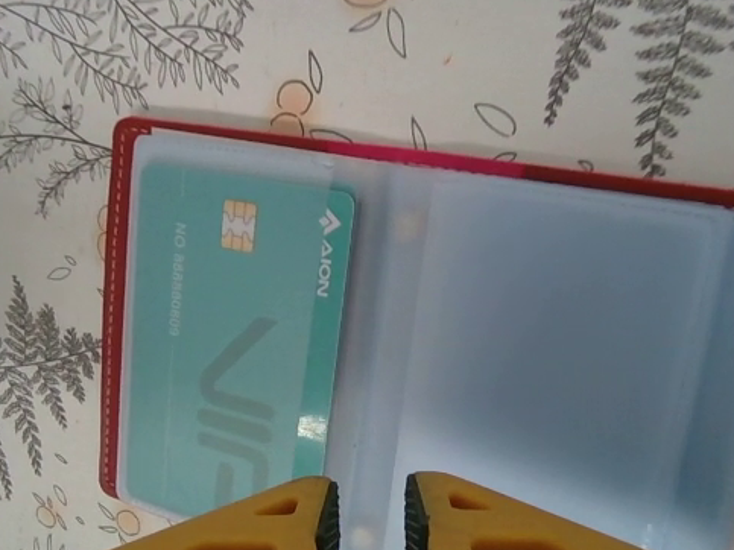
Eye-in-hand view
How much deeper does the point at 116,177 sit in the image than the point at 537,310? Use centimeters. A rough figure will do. 4
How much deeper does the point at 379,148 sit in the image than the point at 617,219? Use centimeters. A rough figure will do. 2
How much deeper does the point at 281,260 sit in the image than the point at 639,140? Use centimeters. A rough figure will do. 2
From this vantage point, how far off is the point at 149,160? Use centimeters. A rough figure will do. 14
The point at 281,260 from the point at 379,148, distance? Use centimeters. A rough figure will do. 3
